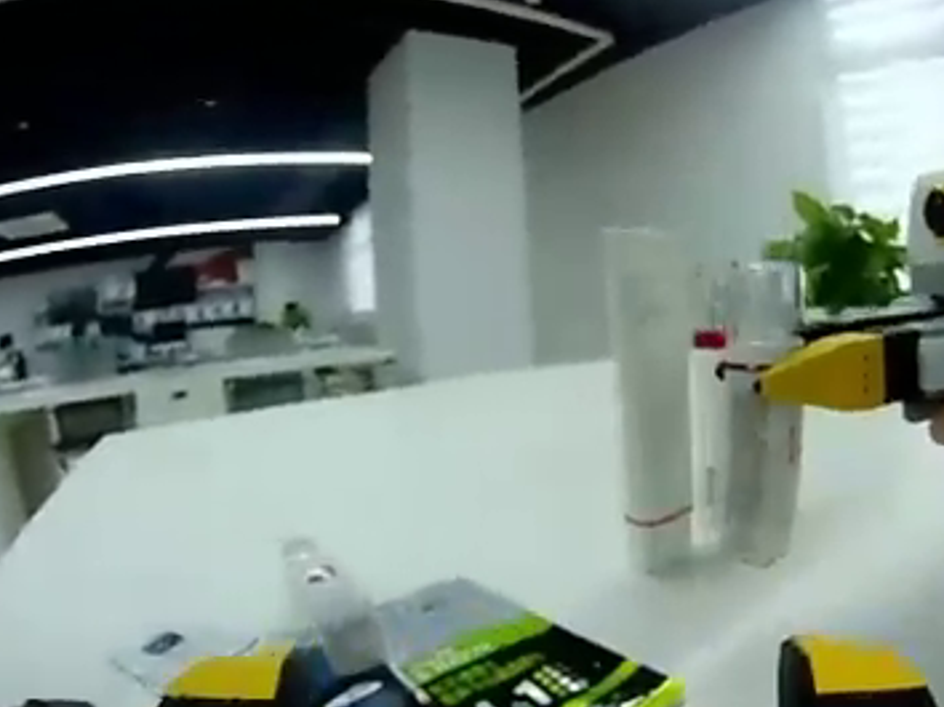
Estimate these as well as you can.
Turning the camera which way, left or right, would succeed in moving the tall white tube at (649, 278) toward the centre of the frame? Right
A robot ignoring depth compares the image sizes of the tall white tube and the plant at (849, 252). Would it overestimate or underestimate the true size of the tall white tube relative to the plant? Overestimate
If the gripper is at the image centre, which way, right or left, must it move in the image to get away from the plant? Left
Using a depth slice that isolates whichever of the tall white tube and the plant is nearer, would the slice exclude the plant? Yes
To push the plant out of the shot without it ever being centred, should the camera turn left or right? Left
